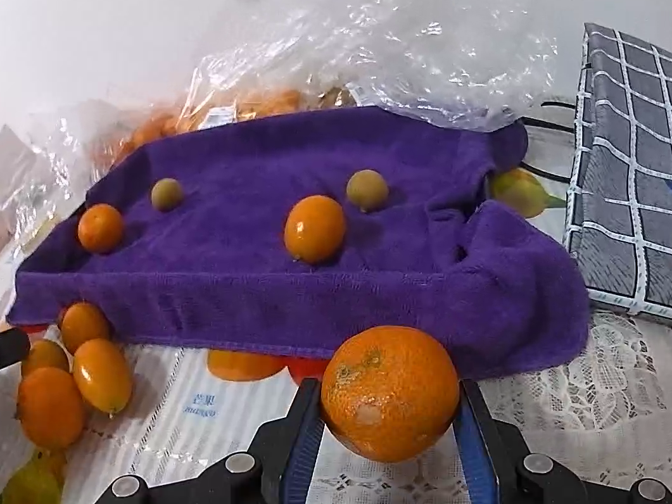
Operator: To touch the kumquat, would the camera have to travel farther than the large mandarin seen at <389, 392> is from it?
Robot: yes
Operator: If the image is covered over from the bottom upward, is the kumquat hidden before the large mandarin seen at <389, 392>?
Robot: no
